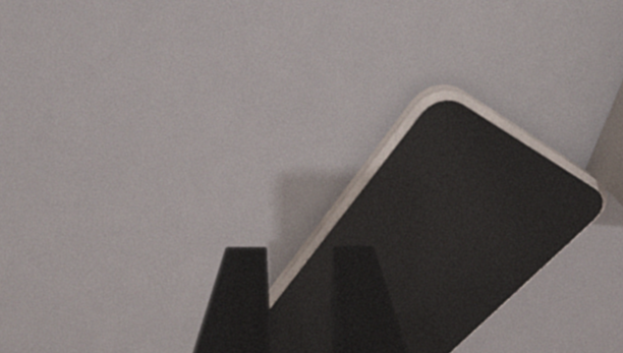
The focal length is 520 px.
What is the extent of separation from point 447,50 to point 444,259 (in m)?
0.065

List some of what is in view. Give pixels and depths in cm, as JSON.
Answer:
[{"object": "phone", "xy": [433, 240], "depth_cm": 16.2}]

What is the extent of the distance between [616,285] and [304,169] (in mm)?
118

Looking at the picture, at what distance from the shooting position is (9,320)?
0.619 ft

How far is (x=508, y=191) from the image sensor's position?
0.153 metres

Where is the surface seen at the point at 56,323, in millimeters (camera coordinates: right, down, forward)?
(-94, 55, 190)

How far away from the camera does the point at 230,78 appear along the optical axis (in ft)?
0.475

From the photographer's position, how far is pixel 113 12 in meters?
0.136

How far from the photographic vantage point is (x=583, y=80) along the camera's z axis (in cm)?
14.6

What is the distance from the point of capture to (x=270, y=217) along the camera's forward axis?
0.167 m

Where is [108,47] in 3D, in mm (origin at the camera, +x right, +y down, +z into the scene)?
(-55, -35, 141)

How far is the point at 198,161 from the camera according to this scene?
157 mm

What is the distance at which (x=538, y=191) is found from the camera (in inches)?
6.04

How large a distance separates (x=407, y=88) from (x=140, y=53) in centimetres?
7.4

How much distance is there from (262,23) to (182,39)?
2.2 centimetres
